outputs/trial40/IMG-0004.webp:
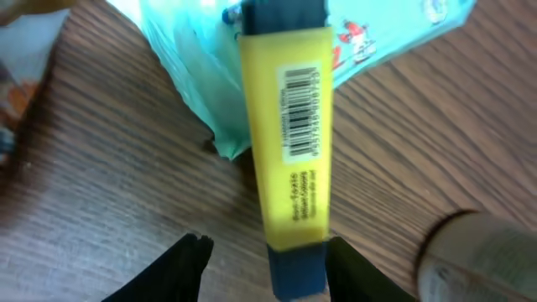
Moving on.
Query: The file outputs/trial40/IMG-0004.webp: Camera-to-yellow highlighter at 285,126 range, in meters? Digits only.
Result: 0.07
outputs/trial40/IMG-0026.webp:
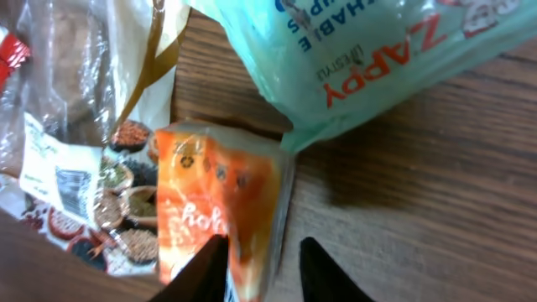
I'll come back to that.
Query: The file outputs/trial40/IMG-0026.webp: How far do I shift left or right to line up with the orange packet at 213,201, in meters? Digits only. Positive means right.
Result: -0.02
